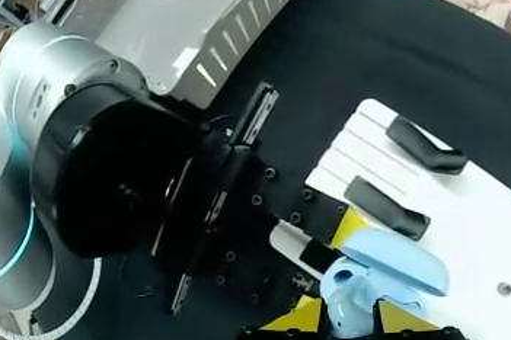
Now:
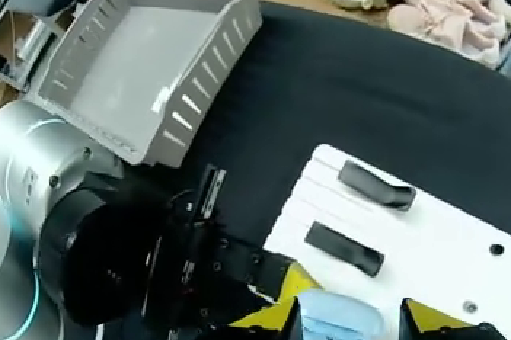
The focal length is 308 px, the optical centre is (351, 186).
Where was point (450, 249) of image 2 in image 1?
[491, 224]
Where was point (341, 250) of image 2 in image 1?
[381, 210]
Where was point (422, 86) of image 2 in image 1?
[474, 57]
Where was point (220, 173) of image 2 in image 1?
[272, 95]
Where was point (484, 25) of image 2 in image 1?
out of view
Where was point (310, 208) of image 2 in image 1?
[351, 163]
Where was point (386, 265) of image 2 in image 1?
[429, 230]
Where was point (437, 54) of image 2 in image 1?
[487, 29]
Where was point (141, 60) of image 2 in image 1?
[176, 2]
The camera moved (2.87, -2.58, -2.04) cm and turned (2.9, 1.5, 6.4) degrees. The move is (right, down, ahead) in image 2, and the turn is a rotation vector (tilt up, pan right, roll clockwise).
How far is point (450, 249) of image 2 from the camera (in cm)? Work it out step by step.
In image 1: (491, 224)
Lens distortion: too large to triangulate
Estimated depth ≈ 27.3 cm
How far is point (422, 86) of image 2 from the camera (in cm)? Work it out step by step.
In image 1: (474, 57)
Lens distortion: too large to triangulate
Estimated depth ≈ 31.7 cm
